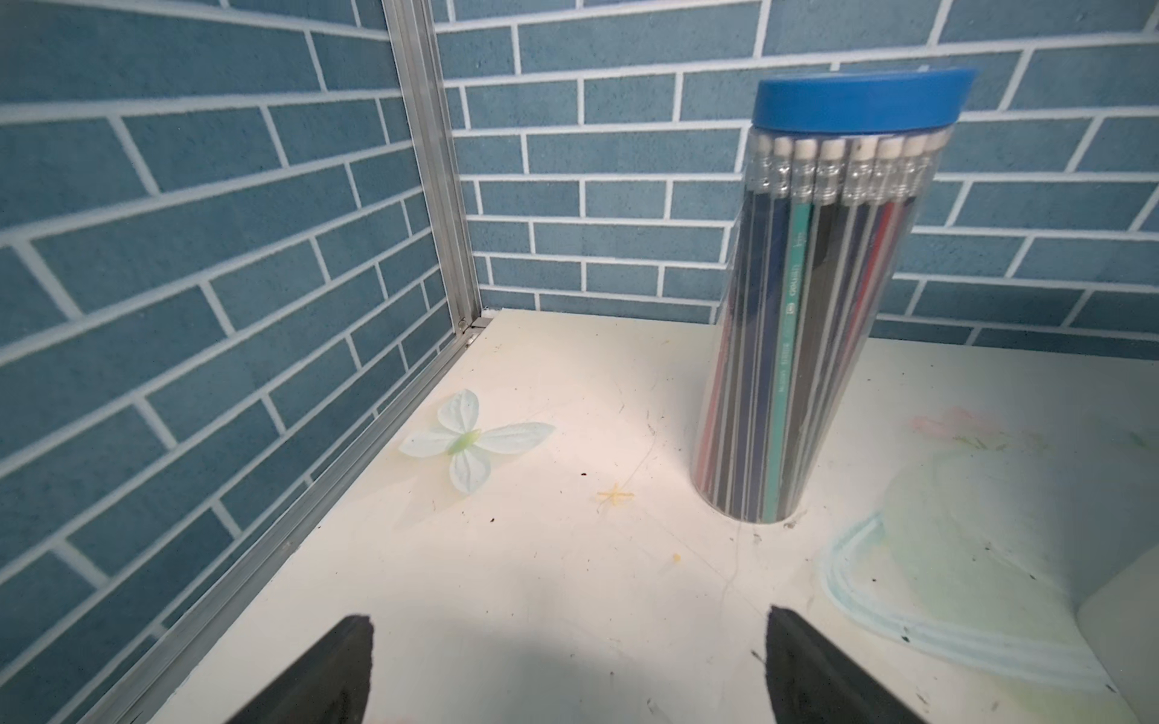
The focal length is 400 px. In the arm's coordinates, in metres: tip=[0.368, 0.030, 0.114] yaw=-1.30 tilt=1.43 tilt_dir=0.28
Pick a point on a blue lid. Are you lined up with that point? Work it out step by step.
Blue lid: pixel (860, 102)
Spot straight below the gripper: below the image
Error right in the image ≈ 0.097 m
Error up in the image ≈ 0.107 m
Image right, in the arm's axes = (cos(yaw), sin(yaw)) = (cos(-1.30), sin(-1.30)) = (0.267, -0.964)
Image up, in the arm's axes = (-sin(yaw), cos(yaw)) = (0.964, 0.267)
Move = error right * image right + error up * image up = 0.097 * (0.267, -0.964) + 0.107 * (0.964, 0.267) = (0.129, -0.065) m
Goal = tip + move = (0.368, 0.030) + (0.129, -0.065) = (0.497, -0.035) m
Length of the move = sqrt(0.129^2 + (-0.065)^2) = 0.144 m
Lined up (within 0.02 m)? 0.144 >= 0.02, so no
